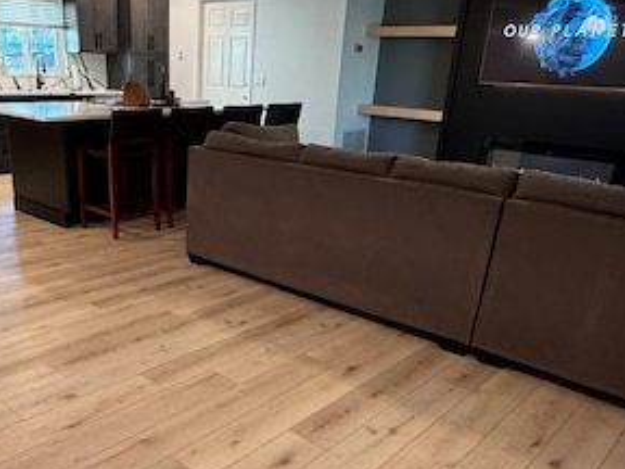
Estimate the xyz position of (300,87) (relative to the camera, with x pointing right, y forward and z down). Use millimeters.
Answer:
(-198, 6709, -1557)

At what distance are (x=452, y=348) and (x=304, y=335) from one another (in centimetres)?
71

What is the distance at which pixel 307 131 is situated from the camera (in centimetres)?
667

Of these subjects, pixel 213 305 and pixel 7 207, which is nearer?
pixel 213 305

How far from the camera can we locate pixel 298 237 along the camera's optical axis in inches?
129

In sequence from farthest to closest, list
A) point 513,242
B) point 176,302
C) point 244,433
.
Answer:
point 176,302 → point 513,242 → point 244,433

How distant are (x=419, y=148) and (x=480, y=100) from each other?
931 mm

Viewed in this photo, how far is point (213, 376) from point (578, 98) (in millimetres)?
4490

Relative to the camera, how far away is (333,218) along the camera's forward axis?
311cm

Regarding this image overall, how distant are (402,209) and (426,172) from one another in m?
0.19

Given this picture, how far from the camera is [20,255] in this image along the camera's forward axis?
3712mm

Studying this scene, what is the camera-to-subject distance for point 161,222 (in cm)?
475

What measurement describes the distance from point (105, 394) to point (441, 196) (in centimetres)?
172

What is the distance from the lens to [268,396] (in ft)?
7.58

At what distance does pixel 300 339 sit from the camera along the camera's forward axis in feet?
9.38

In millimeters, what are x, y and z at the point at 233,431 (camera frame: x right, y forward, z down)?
(-297, 2047, 724)

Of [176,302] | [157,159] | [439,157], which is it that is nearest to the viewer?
[176,302]

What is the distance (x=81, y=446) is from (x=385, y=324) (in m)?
1.74

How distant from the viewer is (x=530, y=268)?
265 cm

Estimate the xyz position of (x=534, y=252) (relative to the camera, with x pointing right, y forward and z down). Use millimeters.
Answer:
(903, 2637, 101)

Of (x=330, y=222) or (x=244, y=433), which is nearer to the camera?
(x=244, y=433)

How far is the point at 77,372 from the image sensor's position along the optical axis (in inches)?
91.4

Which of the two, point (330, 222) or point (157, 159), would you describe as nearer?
point (330, 222)
